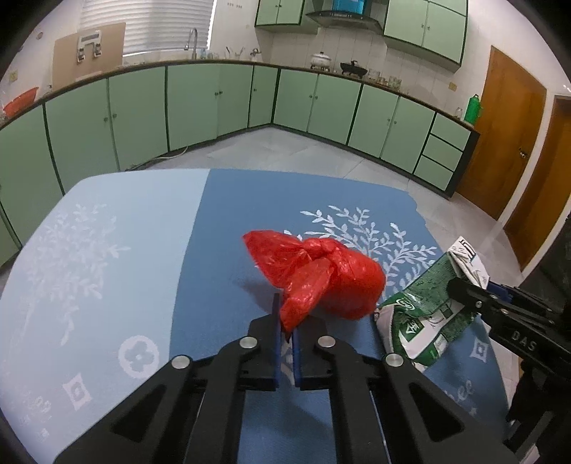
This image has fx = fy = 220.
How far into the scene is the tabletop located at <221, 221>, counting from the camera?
It's 21.3 cm away.
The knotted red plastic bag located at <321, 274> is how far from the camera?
Maybe 10.7 cm.
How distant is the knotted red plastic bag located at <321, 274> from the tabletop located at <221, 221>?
I get 13.9 cm.
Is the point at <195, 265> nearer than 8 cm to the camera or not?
No
